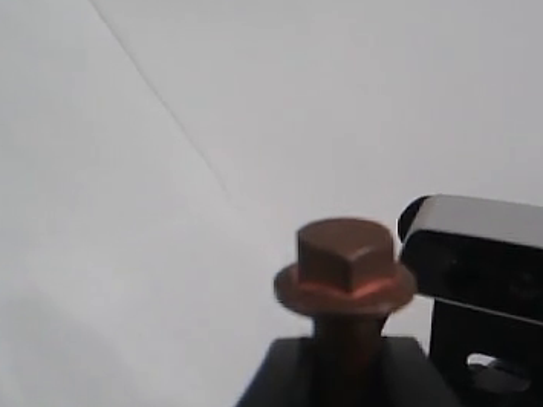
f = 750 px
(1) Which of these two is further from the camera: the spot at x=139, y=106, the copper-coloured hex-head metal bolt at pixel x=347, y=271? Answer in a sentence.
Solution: Looking at the spot at x=139, y=106 and the copper-coloured hex-head metal bolt at pixel x=347, y=271, the one further back is the spot at x=139, y=106.
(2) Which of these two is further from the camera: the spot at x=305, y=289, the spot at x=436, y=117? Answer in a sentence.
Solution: Looking at the spot at x=305, y=289 and the spot at x=436, y=117, the one further back is the spot at x=436, y=117.
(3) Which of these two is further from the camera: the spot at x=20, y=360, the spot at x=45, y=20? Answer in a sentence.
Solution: Looking at the spot at x=20, y=360 and the spot at x=45, y=20, the one further back is the spot at x=45, y=20.
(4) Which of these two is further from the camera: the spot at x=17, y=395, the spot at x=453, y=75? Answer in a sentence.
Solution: Looking at the spot at x=17, y=395 and the spot at x=453, y=75, the one further back is the spot at x=453, y=75.
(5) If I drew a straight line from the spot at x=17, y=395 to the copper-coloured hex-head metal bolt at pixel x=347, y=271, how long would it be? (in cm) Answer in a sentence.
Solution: The straight-line distance between the spot at x=17, y=395 and the copper-coloured hex-head metal bolt at pixel x=347, y=271 is 31.8 cm.
